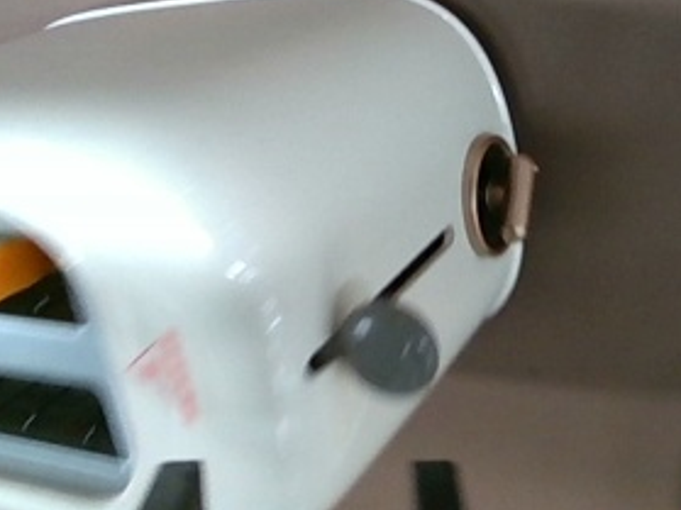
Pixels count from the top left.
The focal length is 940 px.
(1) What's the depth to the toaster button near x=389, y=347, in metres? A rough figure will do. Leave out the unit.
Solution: 0.22
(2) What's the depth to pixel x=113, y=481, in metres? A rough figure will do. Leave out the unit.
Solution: 0.26
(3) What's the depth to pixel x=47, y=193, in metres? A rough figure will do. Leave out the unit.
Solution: 0.22
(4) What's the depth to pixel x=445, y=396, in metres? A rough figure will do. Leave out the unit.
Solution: 0.40
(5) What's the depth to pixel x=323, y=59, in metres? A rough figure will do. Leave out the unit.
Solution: 0.26
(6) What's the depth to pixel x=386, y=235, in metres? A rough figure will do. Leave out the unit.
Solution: 0.24
